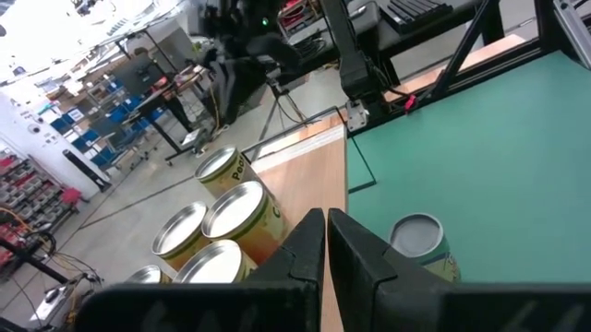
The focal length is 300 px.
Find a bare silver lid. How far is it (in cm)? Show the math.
Position in the image: (235, 207)
Edges: (203, 230), (262, 187)
Size in the image = √((262 - 203)² + (230 - 187)²) = 73 px
Real size ≈ 6.6 cm
Depth = focal length · real size / size in the image = 300 · 6.6 / 73 = 27.1 cm
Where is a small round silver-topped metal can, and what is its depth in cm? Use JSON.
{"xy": [220, 266], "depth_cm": 21.7}
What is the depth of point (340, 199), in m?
0.361
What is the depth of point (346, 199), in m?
0.365
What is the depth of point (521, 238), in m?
0.363
